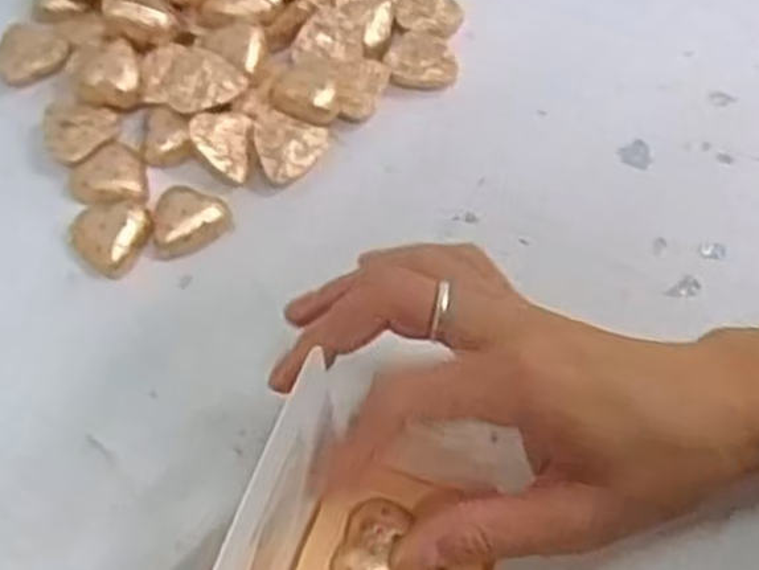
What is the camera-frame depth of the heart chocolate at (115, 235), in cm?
43.4
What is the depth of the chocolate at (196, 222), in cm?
44.1
